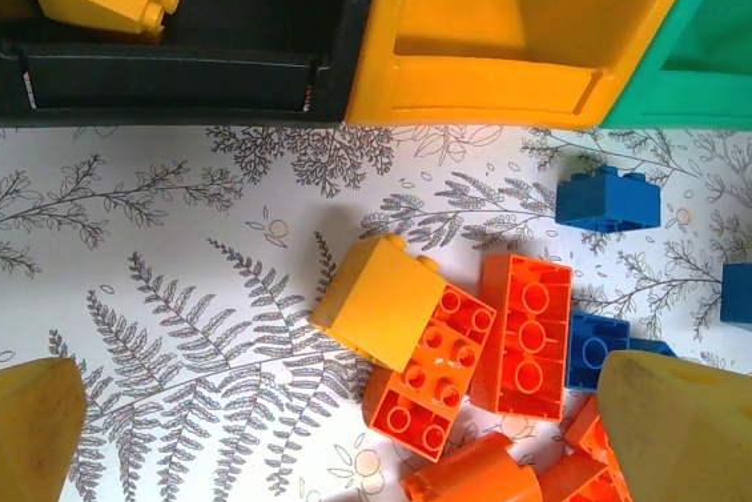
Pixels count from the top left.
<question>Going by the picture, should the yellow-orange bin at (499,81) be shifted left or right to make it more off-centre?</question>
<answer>right</answer>
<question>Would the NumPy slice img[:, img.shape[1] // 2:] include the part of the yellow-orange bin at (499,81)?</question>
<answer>yes</answer>
